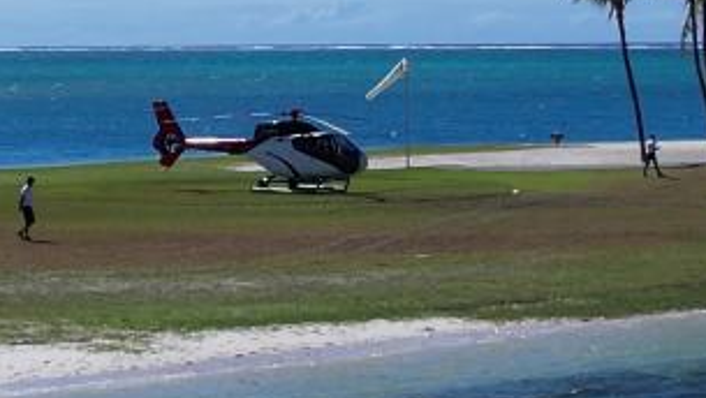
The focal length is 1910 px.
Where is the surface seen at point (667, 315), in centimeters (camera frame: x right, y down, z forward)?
(527, 196, 3285)

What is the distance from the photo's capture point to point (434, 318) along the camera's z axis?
105 feet

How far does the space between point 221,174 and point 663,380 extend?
41.0 metres

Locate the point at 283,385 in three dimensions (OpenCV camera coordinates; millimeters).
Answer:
(-958, 2563, 26454)

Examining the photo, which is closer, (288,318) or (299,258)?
(288,318)

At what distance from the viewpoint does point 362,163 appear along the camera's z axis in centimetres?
5891

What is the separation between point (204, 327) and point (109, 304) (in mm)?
3115

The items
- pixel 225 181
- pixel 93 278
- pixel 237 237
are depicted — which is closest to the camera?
pixel 93 278

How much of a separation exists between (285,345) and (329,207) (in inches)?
928

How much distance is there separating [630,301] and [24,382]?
12137 millimetres

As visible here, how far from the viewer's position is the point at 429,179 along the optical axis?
206ft

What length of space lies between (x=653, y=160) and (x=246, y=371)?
39958mm

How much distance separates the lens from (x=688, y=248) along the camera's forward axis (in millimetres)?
41696

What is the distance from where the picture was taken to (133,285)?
35078mm

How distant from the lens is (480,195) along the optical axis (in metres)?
55.7

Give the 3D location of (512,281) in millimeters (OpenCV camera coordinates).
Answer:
(2961, 1526, 36126)

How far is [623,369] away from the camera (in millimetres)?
28059

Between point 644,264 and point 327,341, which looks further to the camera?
point 644,264

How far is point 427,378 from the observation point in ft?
88.9

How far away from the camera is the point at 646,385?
2696 centimetres

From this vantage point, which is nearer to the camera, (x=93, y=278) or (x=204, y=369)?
(x=204, y=369)

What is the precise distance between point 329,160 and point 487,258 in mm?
19295

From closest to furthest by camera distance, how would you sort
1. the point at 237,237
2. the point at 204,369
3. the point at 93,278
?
the point at 204,369 → the point at 93,278 → the point at 237,237
